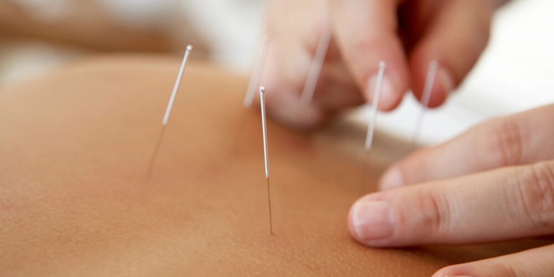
i need the depth for the acupuncture needle @ (266, 153)
Answer in a sentence.
=> The acupuncture needle @ (266, 153) is at a depth of 9.2 inches.
Point (219, 188) — depth? Answer in a sentence.
=> The camera sees point (219, 188) at a depth of 10.6 inches.
How distant is point (219, 188) from the acupuncture needle @ (266, 153)? Answer in a sentence.
=> The distance from the acupuncture needle @ (266, 153) to point (219, 188) is 1.6 inches.
What depth does the camera see point (68, 206) at? Answer in a sentence.
=> The distance between the lens and point (68, 206) is 9.3 inches.
Now find how far point (169, 231) is from point (518, 227). Answer in a sentence.
=> As the crow flies, point (518, 227) to point (169, 231) is 4.4 inches.
